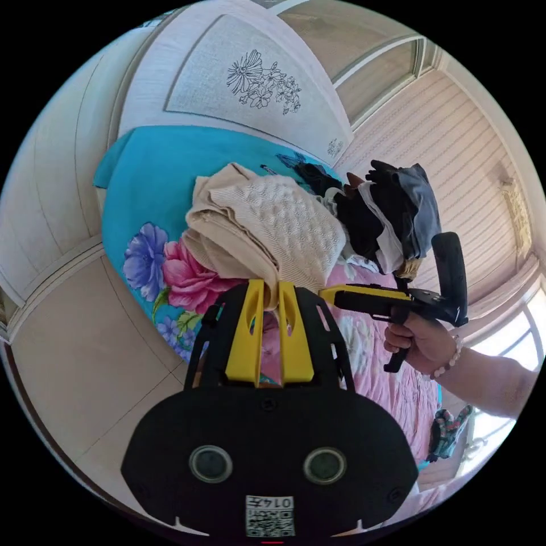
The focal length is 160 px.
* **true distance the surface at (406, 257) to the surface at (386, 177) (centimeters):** 25.1
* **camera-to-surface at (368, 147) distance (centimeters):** 142.4
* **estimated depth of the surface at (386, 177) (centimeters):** 35.6
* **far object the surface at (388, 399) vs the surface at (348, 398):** surface at (388, 399)
